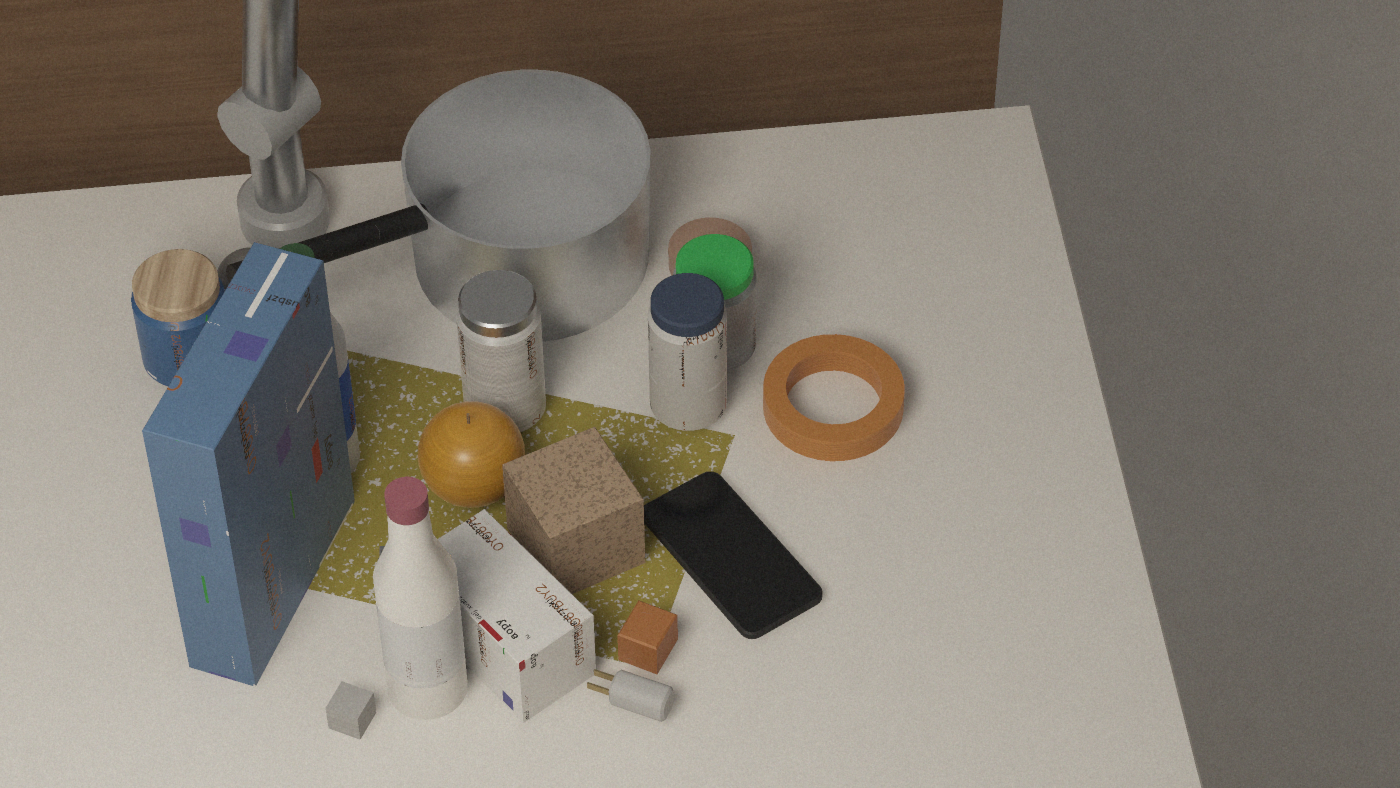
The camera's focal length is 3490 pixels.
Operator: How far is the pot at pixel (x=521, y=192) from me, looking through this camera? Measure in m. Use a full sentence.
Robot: The pot at pixel (x=521, y=192) is at a depth of 2.92 meters.
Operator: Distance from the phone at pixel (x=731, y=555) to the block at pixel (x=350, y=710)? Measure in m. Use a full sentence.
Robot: A straight line from the block at pixel (x=350, y=710) to the phone at pixel (x=731, y=555) would be 0.32 meters long.
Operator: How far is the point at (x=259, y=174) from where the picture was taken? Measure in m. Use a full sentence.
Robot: The point at (x=259, y=174) has a depth from the camera of 2.84 meters.
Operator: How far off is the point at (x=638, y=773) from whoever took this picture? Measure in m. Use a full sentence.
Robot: The estimated depth of the point at (x=638, y=773) from the camera is 2.55 meters.
